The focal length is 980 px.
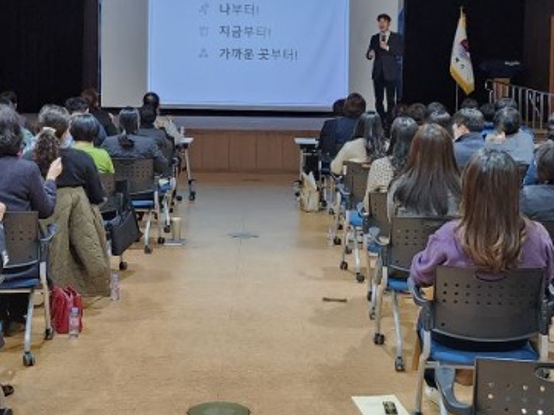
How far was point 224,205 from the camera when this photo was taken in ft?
34.2

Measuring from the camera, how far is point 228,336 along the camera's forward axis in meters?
5.65

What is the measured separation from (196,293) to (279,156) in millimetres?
7018

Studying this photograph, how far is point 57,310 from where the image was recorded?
556 cm

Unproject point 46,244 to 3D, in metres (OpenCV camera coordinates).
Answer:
(-1.19, 0.19, 5.04)

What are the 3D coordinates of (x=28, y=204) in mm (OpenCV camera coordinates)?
(-1271, -17, 4982)

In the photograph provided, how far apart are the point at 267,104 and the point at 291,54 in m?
0.77

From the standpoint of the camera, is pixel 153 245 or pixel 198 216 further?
pixel 198 216

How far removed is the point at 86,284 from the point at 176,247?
2.29 metres

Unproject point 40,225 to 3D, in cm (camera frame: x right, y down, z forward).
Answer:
(-122, 9, 502)

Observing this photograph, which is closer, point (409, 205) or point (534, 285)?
point (534, 285)

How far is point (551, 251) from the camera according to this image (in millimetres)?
3944

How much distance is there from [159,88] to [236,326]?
320 inches

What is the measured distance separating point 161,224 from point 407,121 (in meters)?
3.08

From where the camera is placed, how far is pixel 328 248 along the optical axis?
27.0 ft

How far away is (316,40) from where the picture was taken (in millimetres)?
13313

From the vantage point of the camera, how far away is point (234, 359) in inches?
206

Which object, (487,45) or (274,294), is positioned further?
(487,45)

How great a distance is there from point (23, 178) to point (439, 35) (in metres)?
11.3

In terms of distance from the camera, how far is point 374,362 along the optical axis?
5228 mm

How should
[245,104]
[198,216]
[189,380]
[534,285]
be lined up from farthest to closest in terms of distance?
[245,104]
[198,216]
[189,380]
[534,285]

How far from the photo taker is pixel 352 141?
309 inches

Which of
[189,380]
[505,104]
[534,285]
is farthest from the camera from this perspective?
[505,104]
